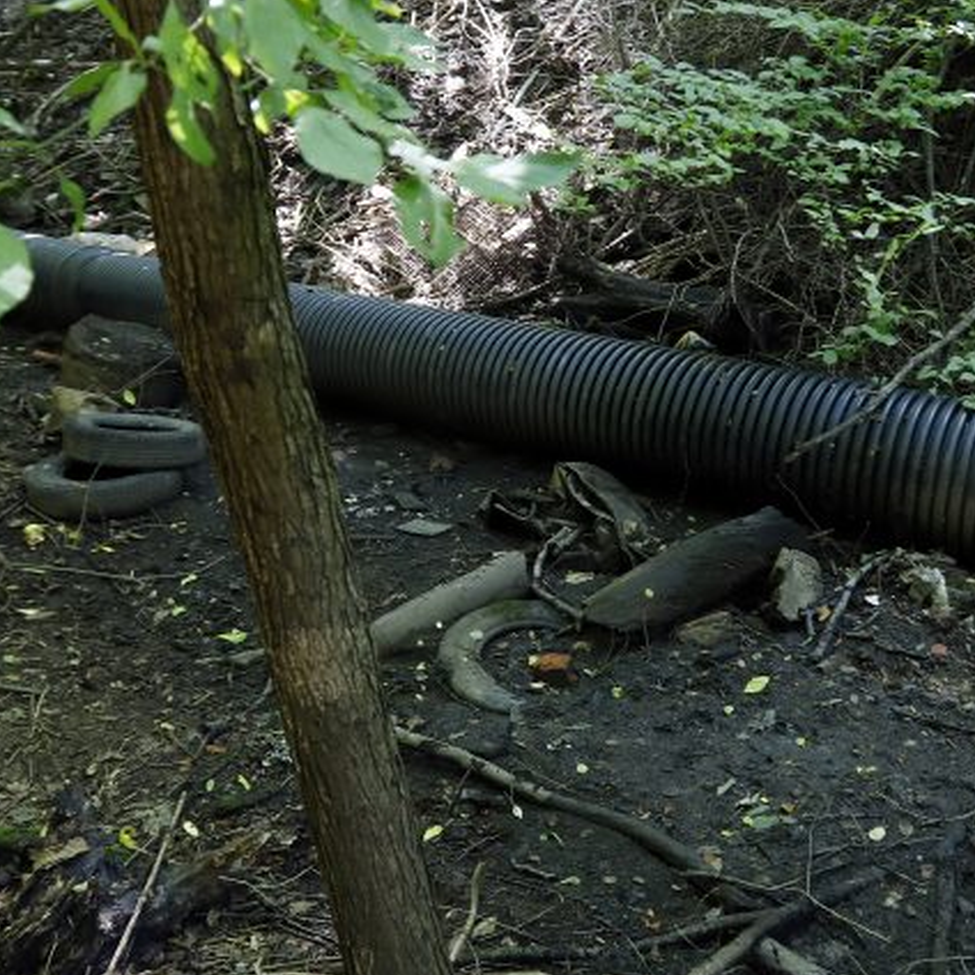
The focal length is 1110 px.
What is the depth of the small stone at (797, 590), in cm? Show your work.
Opposite edges: (797, 549), (797, 623)
Physical span: about 24.7 cm
Span in the image = 623 - 549 = 74 px
Distance from the camera = focal length * physical span / span in the image = 1110 * 24.7 / 74 = 370.5 cm
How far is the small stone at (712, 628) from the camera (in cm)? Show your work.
Opposite edges: (678, 643), (739, 620)
Physical span: about 20.7 cm
Span in the image = sqrt((739 - 678)^2 + (643 - 620)^2) = 65 px
Distance from the camera = focal length * physical span / span in the image = 1110 * 20.7 / 65 = 353.5 cm
